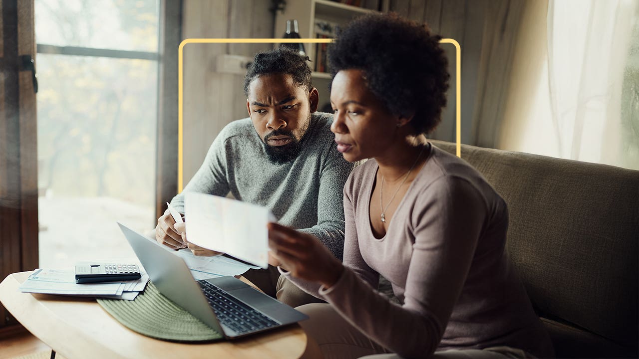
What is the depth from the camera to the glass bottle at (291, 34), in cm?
243.0
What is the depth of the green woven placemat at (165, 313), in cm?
105.1
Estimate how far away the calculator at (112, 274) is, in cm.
124.4
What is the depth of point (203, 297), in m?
1.058
